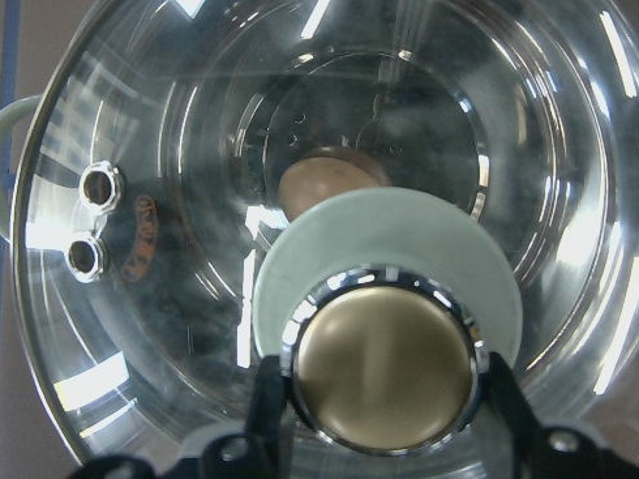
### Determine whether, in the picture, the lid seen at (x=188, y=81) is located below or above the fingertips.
Above

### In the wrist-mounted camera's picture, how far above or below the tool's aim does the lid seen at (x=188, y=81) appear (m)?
Up 0.085 metres

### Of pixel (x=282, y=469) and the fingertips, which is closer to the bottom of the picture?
Pixel (x=282, y=469)

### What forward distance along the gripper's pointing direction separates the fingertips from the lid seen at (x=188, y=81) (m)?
~0.108 metres

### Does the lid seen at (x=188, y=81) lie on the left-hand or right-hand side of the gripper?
Left

